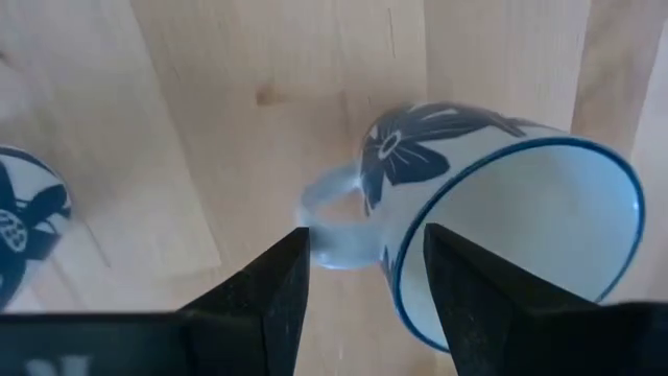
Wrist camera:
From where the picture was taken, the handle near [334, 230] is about 12 cm away.
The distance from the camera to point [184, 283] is 22 cm.
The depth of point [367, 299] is 25 cm.
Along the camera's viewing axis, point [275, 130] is 19 cm out.
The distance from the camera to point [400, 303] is 11 cm.
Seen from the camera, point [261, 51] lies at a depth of 17 cm.
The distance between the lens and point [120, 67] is 17 cm.
